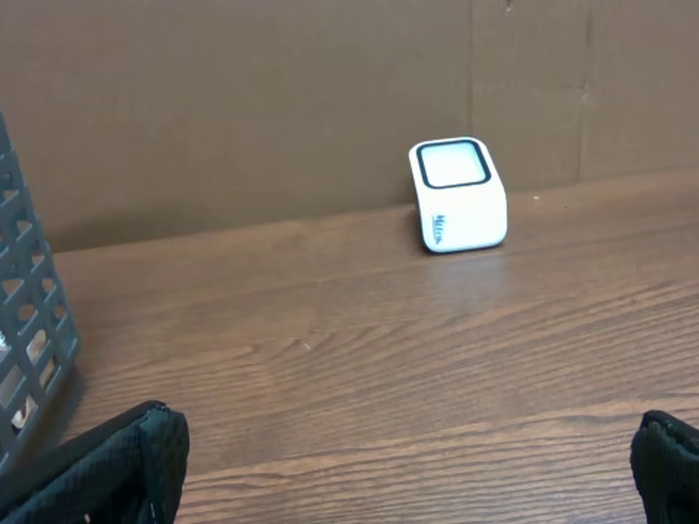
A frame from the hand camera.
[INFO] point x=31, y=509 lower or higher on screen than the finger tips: Lower.
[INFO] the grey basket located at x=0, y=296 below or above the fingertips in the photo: Above.
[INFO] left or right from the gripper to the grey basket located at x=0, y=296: Left.
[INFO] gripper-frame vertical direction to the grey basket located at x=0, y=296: Down.
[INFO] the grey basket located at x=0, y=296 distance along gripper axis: 16 cm.
